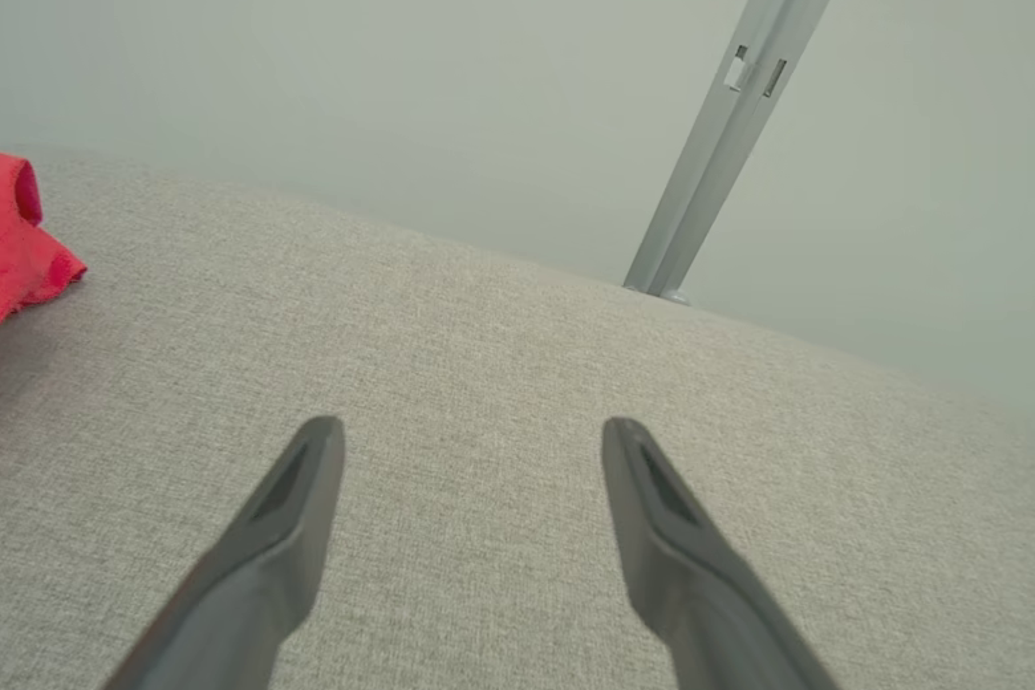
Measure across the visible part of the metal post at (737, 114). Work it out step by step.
Actual size ≈ 6.3 cm
Opposite edges: (704, 98), (761, 127)
Apparent size = √((761 − 704)² + (127 − 98)²) = 64 px
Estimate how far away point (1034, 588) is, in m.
0.276
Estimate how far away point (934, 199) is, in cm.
63.4
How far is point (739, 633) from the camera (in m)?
0.072
